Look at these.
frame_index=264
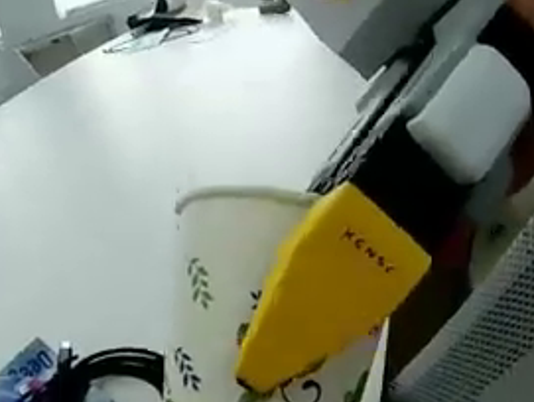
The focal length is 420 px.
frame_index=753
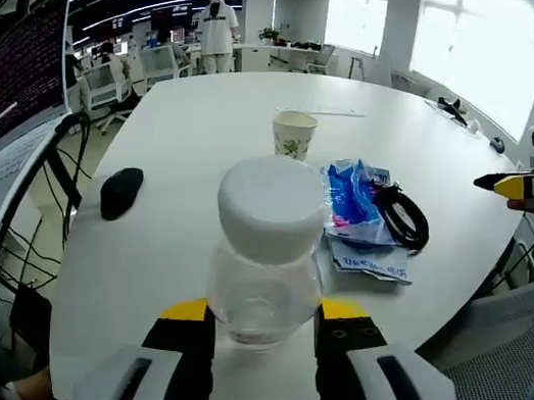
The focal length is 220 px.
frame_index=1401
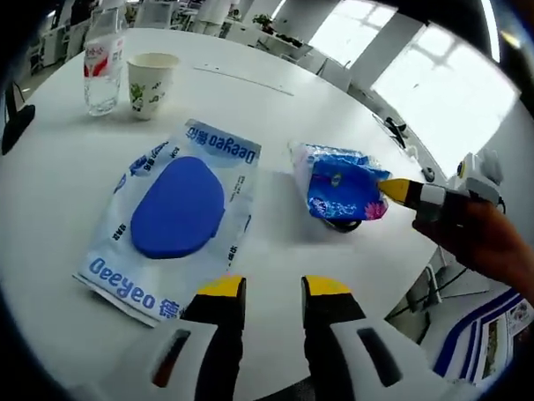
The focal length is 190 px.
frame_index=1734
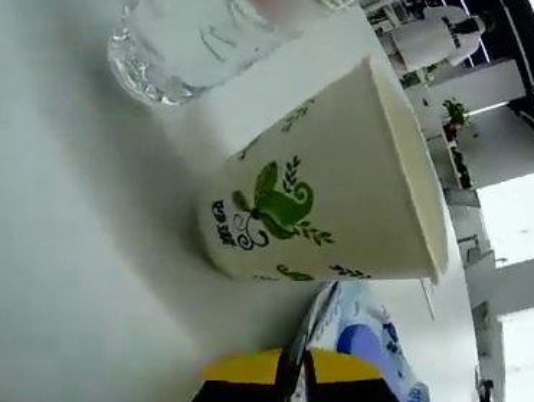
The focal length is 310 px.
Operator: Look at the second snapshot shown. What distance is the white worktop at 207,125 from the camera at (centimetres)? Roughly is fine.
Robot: around 47 centimetres
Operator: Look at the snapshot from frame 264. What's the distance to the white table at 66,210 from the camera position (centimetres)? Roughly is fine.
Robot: around 49 centimetres
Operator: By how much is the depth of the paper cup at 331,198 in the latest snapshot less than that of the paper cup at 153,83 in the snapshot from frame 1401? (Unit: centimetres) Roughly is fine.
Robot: 8 centimetres
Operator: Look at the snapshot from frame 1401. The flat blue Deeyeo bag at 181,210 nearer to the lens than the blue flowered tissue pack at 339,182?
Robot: yes
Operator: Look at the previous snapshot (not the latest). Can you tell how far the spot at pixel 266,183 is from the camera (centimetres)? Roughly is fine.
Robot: around 23 centimetres
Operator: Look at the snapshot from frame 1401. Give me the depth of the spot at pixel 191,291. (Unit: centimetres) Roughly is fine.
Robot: around 12 centimetres
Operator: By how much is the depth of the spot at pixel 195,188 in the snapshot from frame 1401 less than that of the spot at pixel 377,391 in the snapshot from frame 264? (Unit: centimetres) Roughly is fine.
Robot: 8 centimetres
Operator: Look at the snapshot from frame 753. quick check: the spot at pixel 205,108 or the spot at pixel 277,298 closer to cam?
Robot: the spot at pixel 277,298
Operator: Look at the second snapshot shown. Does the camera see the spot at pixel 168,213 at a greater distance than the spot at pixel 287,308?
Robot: yes
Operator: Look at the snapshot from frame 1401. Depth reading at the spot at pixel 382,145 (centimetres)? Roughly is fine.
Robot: around 70 centimetres
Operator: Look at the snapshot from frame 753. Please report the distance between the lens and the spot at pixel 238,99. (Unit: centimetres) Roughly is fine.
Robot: around 61 centimetres
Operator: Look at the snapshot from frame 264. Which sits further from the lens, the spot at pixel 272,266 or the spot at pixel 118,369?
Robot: the spot at pixel 118,369
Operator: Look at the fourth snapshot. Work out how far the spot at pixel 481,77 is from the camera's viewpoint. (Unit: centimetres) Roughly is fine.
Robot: around 423 centimetres
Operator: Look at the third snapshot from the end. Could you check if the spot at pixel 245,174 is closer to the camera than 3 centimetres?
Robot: no
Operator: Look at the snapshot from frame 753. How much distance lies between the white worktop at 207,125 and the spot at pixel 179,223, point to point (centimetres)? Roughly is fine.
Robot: around 29 centimetres
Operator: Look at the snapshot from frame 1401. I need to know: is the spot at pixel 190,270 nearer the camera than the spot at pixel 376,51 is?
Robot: yes
